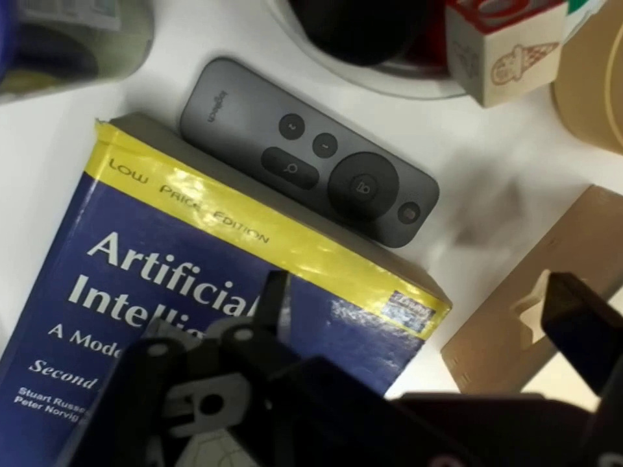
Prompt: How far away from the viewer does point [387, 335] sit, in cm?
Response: About 24.5 cm from the camera.

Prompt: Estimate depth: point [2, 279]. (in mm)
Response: It's 264 mm away.

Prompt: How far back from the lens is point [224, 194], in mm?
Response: 214 mm, roughly.

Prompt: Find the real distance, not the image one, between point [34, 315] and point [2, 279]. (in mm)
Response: About 54 mm.

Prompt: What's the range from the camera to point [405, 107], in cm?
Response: 24.6 cm.

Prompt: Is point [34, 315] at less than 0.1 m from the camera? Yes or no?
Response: no

